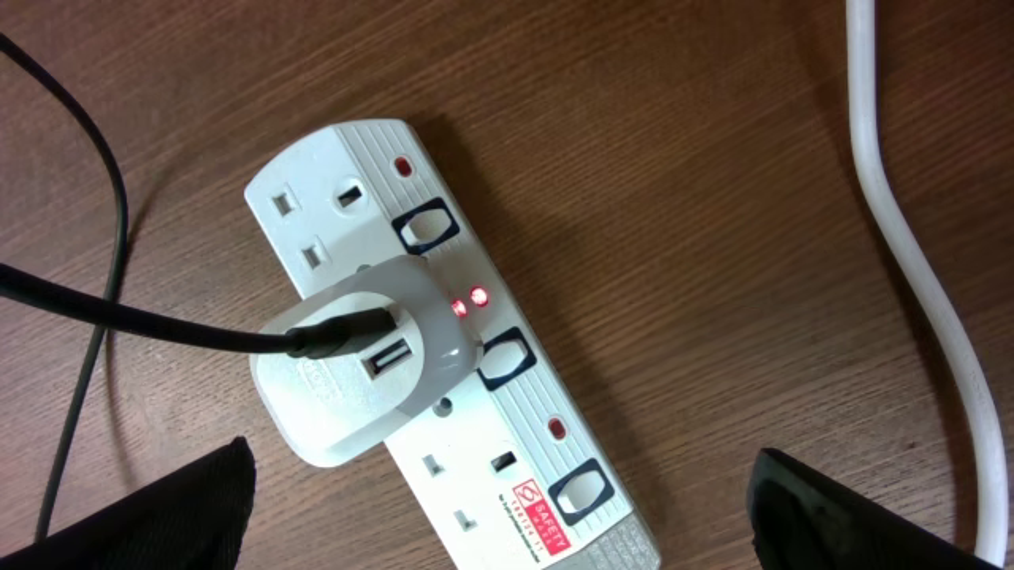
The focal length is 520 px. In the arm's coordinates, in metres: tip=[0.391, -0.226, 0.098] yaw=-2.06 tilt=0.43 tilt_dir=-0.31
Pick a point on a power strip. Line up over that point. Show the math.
Power strip: at (504, 467)
Where the gripper would land: (523, 382)
Offset right in the picture ≈ -0.007 m
Offset up in the picture ≈ -0.030 m
Picture right, in the arm's axes = (cos(yaw), sin(yaw)) = (cos(-2.06), sin(-2.06)) = (-0.470, -0.883)
Picture up, in the arm's axes = (-sin(yaw), cos(yaw)) = (0.883, -0.470)
Move = offset right * picture right + offset up * picture up = -0.007 * (-0.470, -0.883) + (-0.030) * (0.883, -0.470) = (-0.023, 0.020) m
Goal = tip + move = (0.391, -0.226) + (-0.023, 0.020) = (0.368, -0.206) m
Distance to move = sqrt((-0.023)^2 + 0.020^2) = 0.030 m
Lined up to begin with (within 0.02 m)? 0.030 >= 0.02, so no
